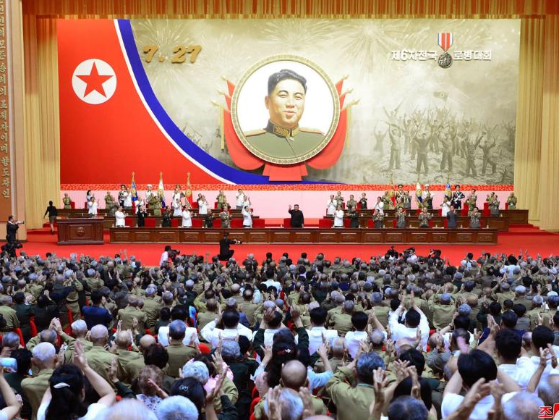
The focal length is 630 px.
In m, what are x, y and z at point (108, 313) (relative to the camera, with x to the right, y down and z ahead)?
(-1.47, 0.89, 5.45)

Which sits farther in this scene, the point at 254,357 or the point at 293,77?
the point at 293,77

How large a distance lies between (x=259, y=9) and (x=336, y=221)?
19.3ft

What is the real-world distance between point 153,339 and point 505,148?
57.0 feet

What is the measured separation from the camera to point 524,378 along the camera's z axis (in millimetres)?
3331

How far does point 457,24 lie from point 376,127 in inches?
153

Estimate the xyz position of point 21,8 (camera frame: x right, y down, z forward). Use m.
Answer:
(-6.08, -4.75, 14.95)

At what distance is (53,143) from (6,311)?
1372cm

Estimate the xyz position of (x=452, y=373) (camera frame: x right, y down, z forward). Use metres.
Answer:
(0.89, 0.84, 3.23)

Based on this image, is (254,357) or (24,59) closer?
(254,357)

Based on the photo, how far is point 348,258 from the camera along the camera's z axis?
13.0 meters

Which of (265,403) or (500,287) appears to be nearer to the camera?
(265,403)

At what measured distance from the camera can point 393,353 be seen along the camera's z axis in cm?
355

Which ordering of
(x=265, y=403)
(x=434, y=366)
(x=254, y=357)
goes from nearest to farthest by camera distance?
1. (x=265, y=403)
2. (x=434, y=366)
3. (x=254, y=357)

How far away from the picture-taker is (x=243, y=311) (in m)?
5.97

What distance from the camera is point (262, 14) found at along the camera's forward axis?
16513 mm

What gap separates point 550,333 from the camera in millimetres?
3743

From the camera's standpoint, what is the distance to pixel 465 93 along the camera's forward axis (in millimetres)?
19120

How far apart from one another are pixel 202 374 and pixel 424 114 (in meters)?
17.3

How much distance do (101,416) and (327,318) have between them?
310 cm

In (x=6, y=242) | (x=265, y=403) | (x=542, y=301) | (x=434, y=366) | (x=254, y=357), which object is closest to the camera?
(x=265, y=403)

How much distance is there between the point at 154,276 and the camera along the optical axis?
8051 millimetres

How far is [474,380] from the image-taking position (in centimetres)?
279
